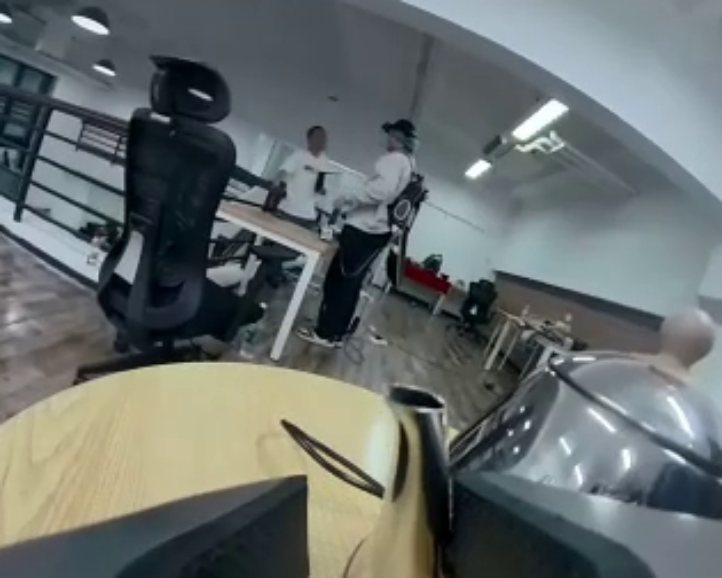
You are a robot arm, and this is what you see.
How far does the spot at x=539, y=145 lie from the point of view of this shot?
369 centimeters.
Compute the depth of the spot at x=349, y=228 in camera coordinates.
241 centimeters.
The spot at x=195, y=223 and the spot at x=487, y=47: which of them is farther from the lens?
The spot at x=487, y=47.
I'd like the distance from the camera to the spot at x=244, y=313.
123 centimeters.
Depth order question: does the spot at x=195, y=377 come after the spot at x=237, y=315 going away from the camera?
No.
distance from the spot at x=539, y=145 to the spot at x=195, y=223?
406 centimeters.
